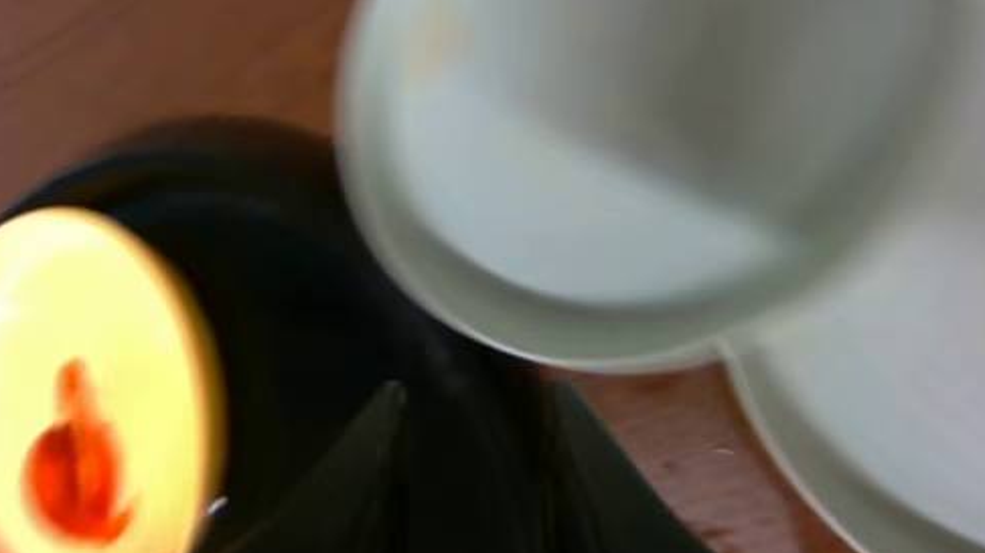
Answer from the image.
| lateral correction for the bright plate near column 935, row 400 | Right |
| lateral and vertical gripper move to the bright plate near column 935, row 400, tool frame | Right by 12.7 cm and down by 5.3 cm |
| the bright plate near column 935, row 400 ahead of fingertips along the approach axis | 6.8 cm |
